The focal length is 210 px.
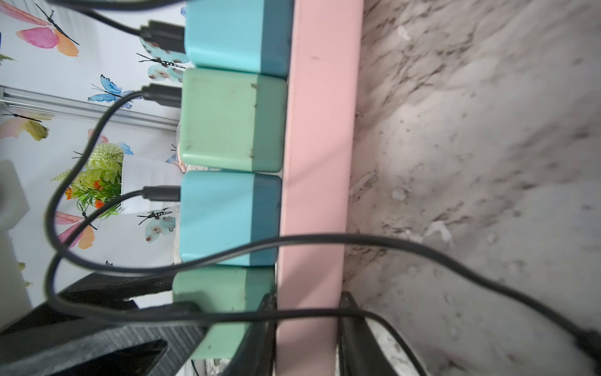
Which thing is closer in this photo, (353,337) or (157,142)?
(353,337)

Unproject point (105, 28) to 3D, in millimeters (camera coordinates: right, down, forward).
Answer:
(-350, -262, 373)

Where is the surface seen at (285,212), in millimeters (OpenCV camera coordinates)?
(-6, 8, 75)

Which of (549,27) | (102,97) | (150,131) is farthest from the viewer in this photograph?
(150,131)

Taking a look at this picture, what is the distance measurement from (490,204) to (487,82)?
37 millimetres

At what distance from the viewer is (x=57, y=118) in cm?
55.0

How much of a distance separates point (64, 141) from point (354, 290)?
0.81 metres

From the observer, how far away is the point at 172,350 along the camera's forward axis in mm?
81

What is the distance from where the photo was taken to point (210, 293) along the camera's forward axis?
3.42 inches

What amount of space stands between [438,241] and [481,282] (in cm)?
1.6

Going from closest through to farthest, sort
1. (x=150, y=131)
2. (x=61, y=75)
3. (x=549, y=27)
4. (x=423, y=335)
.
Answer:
(x=549, y=27)
(x=423, y=335)
(x=61, y=75)
(x=150, y=131)

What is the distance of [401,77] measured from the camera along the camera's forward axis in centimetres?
8.9

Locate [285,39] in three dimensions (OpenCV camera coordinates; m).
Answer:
(-0.006, -0.051, 0.078)

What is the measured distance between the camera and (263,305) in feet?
0.26

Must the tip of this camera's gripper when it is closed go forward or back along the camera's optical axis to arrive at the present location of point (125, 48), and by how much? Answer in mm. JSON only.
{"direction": "forward", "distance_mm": 319}

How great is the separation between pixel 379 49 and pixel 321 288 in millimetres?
99

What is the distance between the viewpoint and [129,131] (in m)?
0.63

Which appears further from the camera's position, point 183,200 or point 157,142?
point 157,142

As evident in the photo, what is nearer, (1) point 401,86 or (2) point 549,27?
(2) point 549,27

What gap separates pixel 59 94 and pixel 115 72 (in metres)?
0.20

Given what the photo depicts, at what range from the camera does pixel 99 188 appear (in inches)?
16.80

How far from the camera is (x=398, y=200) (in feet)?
0.29

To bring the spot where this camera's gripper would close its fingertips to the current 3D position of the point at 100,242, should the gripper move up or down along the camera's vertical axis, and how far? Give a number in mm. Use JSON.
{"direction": "down", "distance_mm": 91}

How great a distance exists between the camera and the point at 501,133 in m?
0.07

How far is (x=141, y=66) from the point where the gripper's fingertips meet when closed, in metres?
0.59

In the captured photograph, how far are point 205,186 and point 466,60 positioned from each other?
0.340 ft

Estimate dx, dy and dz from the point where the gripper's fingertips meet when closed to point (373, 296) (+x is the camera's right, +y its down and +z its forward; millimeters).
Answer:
(32, -4, 1)
